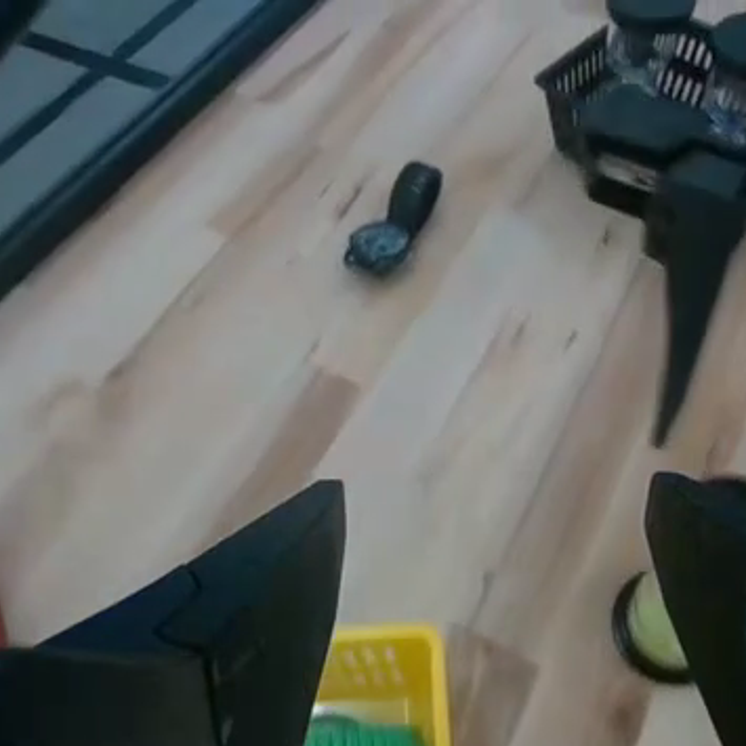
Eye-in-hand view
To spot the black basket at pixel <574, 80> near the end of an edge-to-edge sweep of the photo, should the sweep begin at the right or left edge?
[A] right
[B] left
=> [B]
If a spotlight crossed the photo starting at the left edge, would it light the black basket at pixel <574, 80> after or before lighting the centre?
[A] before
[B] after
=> [B]
